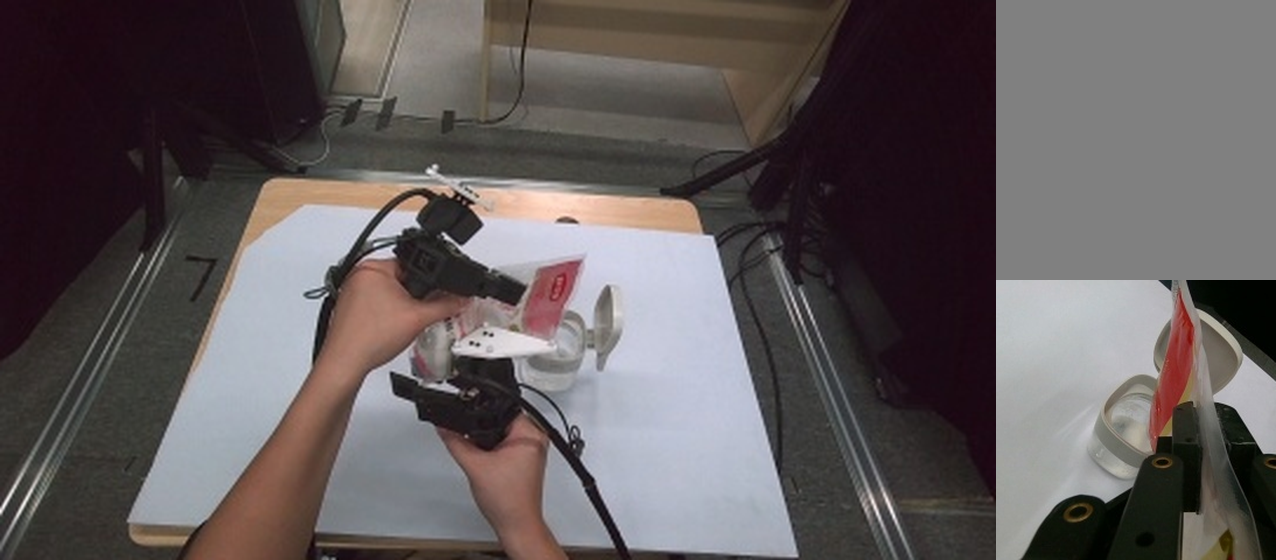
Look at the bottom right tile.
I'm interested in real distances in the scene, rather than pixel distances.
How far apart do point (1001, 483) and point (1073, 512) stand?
245 millimetres

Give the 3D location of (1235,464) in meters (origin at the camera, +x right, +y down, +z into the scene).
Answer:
(0.032, 0.015, 0.079)

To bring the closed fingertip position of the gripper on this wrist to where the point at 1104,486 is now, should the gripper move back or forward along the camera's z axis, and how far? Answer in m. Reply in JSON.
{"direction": "forward", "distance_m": 0.189}

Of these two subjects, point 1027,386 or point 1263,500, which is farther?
point 1027,386

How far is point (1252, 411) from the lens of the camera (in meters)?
0.400

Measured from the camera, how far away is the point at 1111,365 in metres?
0.365

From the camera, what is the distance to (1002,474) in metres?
0.279

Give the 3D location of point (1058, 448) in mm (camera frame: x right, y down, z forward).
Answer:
(-85, 32, 302)

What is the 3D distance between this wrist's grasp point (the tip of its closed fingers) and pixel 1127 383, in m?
0.144

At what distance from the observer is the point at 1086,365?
355 mm

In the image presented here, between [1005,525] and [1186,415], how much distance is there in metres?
0.240

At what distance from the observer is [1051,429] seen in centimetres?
30.8

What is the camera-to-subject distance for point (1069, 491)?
0.942 feet

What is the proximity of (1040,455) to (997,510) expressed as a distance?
6.3cm

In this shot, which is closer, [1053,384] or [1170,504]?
[1170,504]

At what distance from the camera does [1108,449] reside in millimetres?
244

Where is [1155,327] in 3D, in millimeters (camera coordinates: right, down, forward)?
(33, -152, 416)

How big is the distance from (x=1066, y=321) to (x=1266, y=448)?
35.5 cm

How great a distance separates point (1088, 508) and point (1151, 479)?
0.017 metres

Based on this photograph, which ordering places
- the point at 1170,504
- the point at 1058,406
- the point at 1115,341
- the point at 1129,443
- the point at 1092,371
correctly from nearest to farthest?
the point at 1170,504 → the point at 1129,443 → the point at 1058,406 → the point at 1092,371 → the point at 1115,341

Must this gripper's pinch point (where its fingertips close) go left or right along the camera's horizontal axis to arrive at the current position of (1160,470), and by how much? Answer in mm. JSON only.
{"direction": "left", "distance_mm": 21}

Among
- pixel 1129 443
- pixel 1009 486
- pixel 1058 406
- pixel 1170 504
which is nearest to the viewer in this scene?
pixel 1170 504

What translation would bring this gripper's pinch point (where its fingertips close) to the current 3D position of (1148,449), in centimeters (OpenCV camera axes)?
(-1.7, 2.4, 11.1)

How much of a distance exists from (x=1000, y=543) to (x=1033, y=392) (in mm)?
160

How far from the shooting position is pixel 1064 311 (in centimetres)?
38.0

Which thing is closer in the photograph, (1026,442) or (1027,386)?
(1026,442)

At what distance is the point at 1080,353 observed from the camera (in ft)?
1.183
